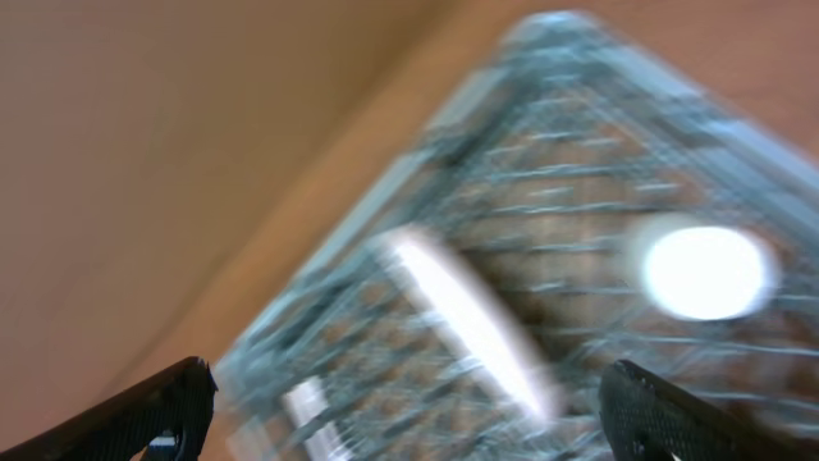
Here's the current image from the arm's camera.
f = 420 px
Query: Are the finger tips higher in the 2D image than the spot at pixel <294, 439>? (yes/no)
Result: Yes.
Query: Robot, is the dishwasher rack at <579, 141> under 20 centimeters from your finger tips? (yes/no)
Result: No.
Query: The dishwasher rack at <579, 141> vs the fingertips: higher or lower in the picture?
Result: Higher.
